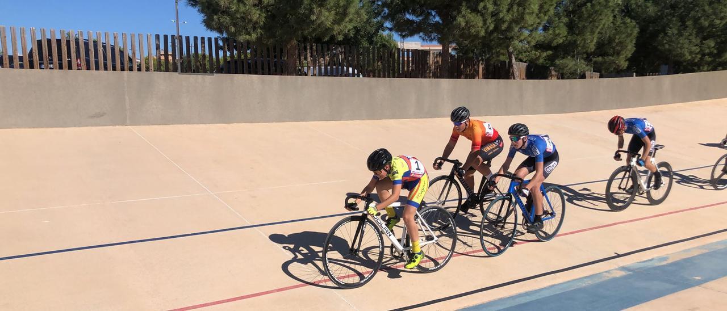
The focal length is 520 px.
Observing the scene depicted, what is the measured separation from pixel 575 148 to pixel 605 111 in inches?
266

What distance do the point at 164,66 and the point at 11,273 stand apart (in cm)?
748

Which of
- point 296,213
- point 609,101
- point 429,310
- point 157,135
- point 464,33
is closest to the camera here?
point 429,310

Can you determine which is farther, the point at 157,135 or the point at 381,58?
the point at 381,58

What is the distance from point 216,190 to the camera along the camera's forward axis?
7.48 meters

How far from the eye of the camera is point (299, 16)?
12.2m

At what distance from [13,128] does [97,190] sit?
11.7 ft

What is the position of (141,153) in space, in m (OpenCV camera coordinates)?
(-3.73, -0.03, 8.78)

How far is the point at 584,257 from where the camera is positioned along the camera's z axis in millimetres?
6035

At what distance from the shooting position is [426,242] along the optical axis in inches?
213

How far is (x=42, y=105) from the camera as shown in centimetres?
949

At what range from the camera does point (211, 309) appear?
4438 mm

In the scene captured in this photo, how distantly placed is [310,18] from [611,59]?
15.1 metres

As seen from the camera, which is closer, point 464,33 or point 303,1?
point 303,1

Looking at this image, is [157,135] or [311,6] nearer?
[157,135]

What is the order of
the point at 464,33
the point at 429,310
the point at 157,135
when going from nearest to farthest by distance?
the point at 429,310 → the point at 157,135 → the point at 464,33

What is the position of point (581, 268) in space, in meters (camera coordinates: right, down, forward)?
(2.40, 1.24, 5.75)

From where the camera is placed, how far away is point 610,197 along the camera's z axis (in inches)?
311

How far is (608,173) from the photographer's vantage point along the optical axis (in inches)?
408

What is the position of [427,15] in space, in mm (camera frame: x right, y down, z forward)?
(1900, -4162, 15570)

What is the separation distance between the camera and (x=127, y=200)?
6.79 m

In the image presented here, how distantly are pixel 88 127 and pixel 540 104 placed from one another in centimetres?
1291

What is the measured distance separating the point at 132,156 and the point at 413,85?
7.71 m
